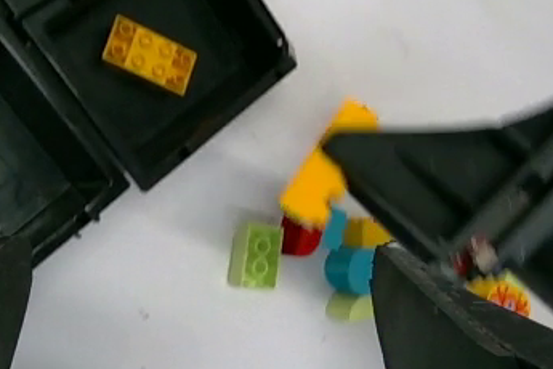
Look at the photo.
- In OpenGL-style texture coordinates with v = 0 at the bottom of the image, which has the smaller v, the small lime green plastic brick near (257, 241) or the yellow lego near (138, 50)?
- the small lime green plastic brick
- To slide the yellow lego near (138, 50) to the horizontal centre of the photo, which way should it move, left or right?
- right
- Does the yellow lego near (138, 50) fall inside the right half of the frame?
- no
